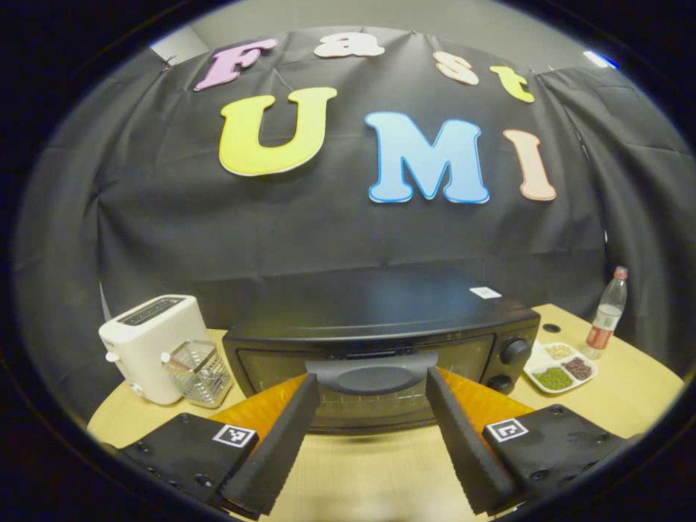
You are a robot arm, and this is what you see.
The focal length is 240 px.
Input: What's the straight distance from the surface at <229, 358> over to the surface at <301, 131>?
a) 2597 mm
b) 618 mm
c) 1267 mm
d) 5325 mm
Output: b)
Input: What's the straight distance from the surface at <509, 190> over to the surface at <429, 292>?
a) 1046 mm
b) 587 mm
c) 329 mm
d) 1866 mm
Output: b)
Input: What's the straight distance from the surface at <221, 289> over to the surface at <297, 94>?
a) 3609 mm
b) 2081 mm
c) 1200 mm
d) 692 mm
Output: d)
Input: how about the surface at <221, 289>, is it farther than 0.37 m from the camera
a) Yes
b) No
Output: a)
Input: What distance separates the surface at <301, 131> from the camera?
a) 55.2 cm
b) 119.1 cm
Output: a)
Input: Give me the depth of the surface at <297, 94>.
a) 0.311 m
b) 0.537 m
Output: b)
